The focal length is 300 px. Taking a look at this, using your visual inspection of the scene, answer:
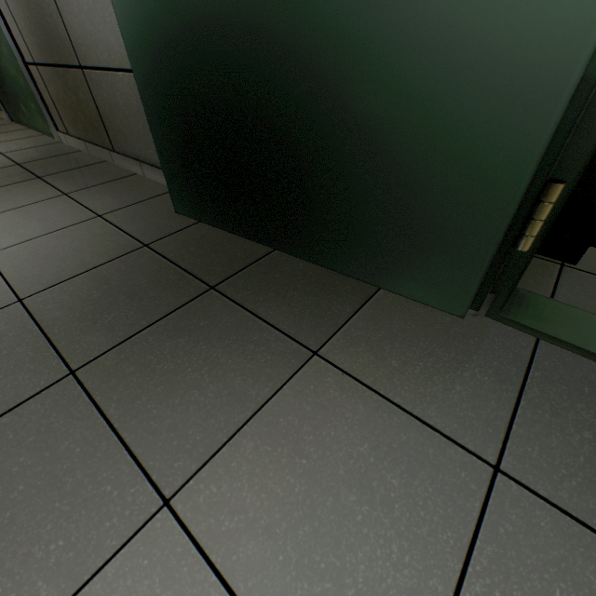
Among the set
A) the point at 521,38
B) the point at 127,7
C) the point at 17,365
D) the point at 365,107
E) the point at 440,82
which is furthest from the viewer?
the point at 127,7

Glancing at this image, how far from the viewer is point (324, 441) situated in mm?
701

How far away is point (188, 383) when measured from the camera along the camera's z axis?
32.6 inches

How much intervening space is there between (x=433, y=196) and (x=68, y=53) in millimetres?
2578

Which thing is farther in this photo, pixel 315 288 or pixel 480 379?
pixel 315 288

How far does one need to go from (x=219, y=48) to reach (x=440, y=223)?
0.86 metres

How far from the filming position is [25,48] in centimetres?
237

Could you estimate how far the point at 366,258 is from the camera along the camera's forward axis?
1038 millimetres

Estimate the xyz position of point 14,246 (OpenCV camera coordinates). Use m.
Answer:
(-1.34, -0.25, 1.41)

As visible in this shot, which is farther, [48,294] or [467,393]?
[48,294]

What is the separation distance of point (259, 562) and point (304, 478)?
161 millimetres

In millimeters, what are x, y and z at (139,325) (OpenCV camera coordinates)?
(-534, 92, 1002)

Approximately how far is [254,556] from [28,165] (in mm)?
3149

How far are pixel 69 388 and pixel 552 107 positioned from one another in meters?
1.31

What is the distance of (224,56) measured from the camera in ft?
3.04

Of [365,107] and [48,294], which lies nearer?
[365,107]

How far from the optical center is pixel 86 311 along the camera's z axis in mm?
1059

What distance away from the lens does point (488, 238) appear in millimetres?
781

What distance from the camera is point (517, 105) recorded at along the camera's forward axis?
2.01 ft

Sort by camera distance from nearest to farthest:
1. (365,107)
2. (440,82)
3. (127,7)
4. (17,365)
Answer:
1. (440,82)
2. (365,107)
3. (17,365)
4. (127,7)

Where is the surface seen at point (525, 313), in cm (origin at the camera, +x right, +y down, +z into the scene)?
(74, 5, 97)

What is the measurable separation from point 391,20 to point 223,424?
1002mm

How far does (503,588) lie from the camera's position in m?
0.51
